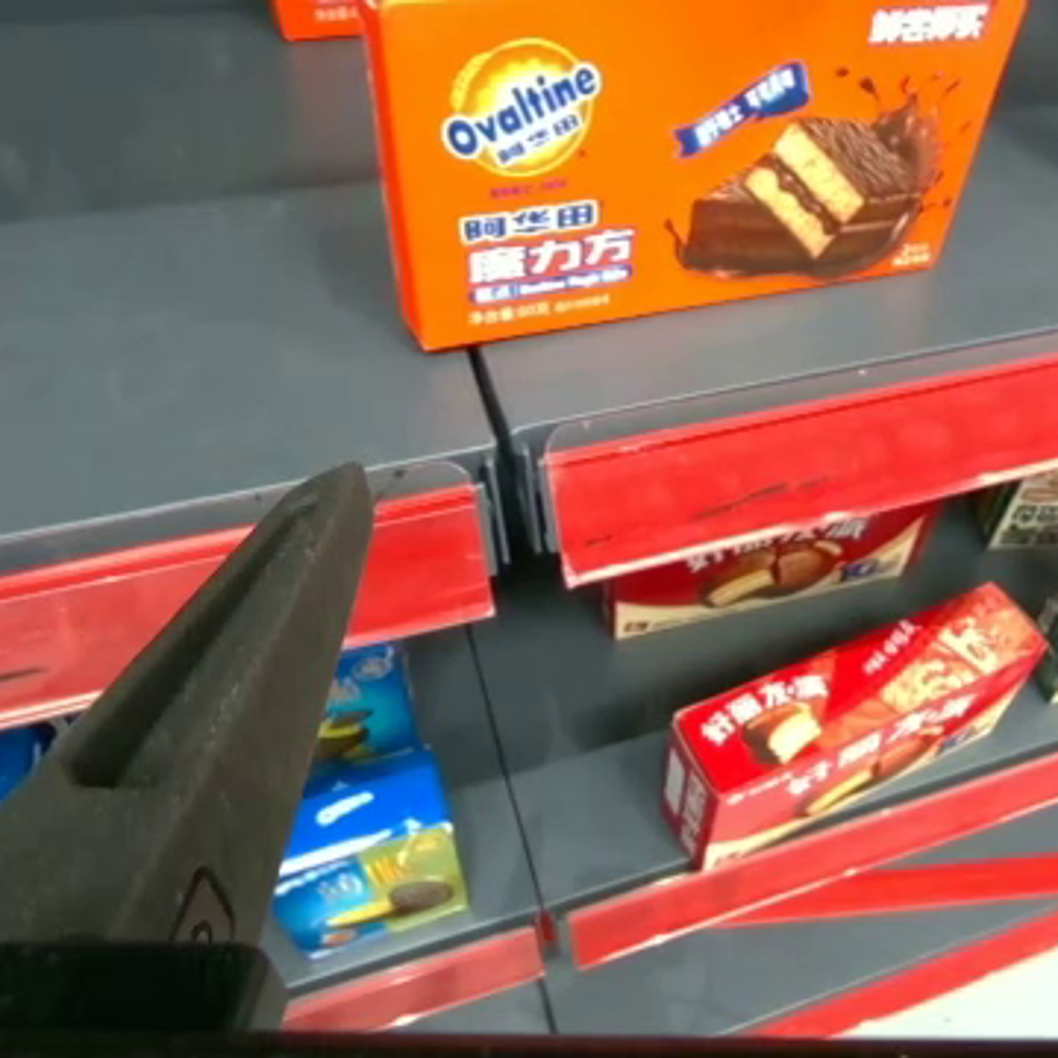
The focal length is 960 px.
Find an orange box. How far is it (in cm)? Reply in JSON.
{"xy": [656, 157], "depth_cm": 25.1}
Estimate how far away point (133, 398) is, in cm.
26.1
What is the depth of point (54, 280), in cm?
28.8
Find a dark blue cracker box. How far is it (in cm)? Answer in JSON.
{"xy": [368, 883], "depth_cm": 49.2}
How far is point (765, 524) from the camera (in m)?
0.284
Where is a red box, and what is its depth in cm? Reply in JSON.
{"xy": [827, 730], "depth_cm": 53.6}
